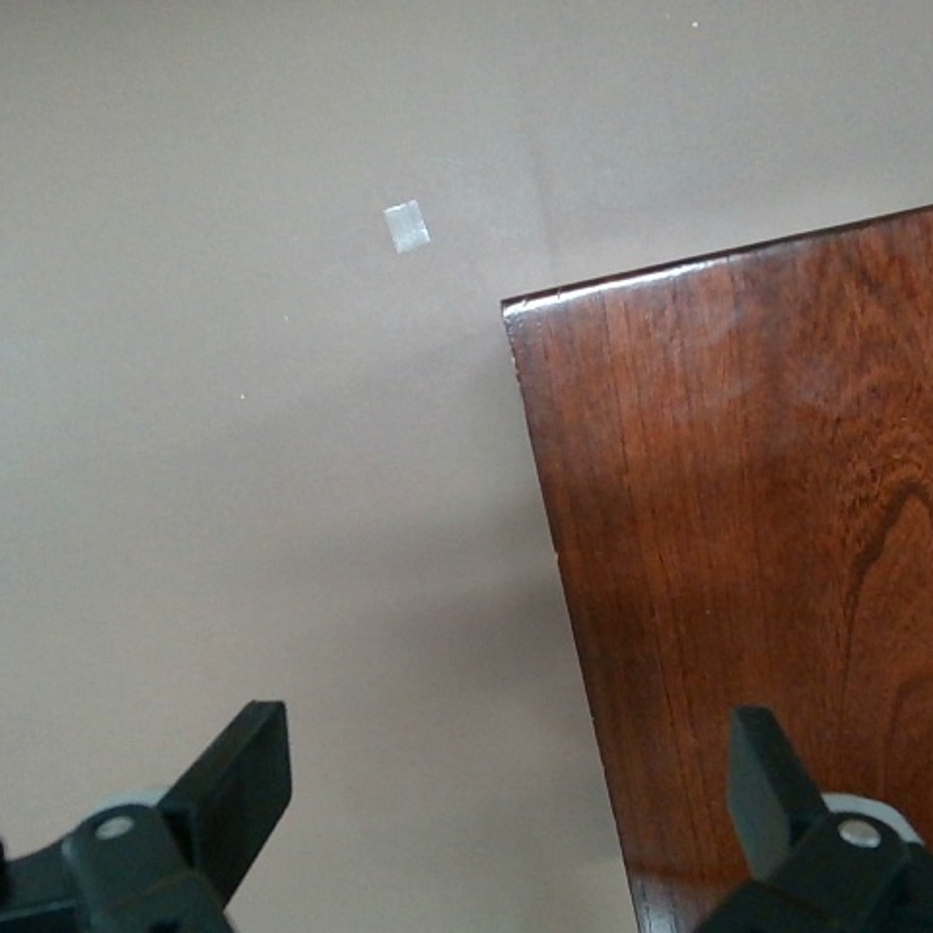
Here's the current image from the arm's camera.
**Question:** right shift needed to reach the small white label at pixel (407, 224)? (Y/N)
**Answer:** N

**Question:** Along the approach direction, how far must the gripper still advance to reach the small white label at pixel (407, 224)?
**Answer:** 0.368 meters

